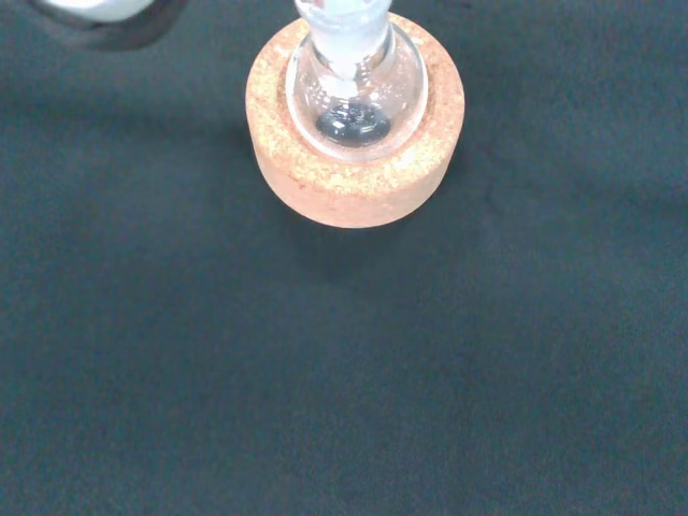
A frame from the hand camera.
Is the flask at x=355, y=90 more distant from the camera than 40 cm? Return a boolean.
Answer: False
The point at x=187, y=263 is how far from the camera?
Answer: That's 24.1 cm.
